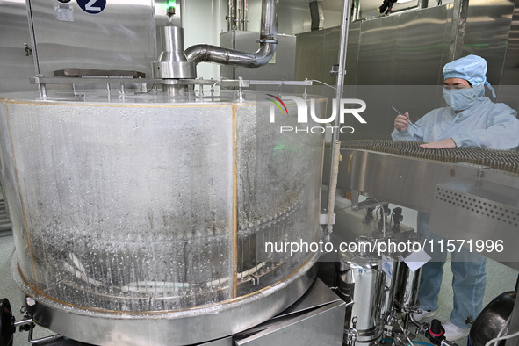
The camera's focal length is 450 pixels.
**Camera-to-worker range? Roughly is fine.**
8 feet

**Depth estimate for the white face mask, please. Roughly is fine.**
8 feet

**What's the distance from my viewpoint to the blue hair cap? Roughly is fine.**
8 feet

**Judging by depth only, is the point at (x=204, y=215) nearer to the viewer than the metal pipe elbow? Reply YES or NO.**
YES

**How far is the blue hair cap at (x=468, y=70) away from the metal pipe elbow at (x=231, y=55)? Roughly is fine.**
4 feet

